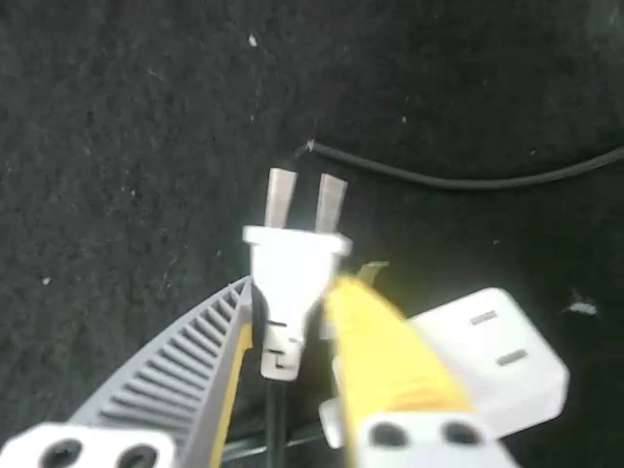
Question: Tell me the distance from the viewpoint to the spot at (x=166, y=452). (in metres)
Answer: About 0.068 metres.

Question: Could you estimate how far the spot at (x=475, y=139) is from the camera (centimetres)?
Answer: It's roughly 12.6 centimetres from the lens.

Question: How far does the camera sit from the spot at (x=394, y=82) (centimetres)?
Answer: Depth: 12.3 centimetres.

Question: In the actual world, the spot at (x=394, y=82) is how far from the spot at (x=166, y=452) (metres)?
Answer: That's roughly 0.104 metres.

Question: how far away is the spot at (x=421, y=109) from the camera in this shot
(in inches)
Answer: Somewhere near 4.9 inches.

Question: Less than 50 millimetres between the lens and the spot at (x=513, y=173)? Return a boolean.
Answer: False

